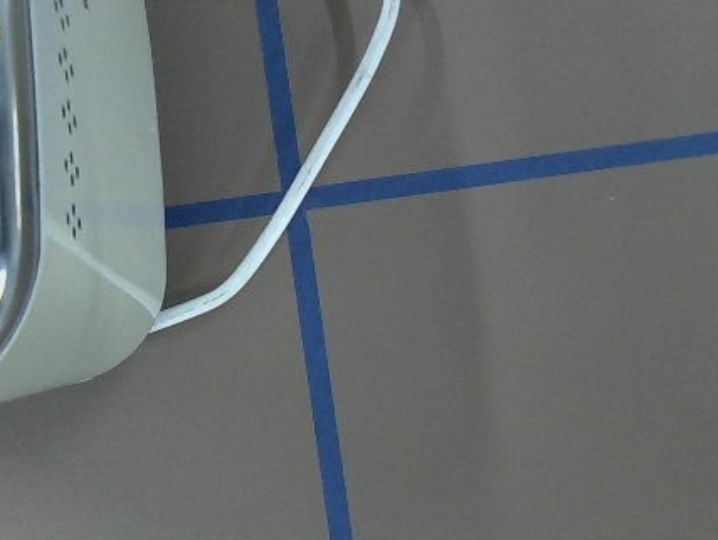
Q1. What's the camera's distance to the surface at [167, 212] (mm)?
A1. 342

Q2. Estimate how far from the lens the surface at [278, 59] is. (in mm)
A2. 348

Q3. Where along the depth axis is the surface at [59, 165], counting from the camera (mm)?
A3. 190

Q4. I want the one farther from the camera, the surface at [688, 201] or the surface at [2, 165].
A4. surface at [688, 201]

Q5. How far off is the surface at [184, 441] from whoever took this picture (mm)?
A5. 337

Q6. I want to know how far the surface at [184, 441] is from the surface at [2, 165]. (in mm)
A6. 195

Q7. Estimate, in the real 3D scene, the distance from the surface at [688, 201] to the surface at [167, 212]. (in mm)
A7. 232

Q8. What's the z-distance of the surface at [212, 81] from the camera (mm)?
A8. 346

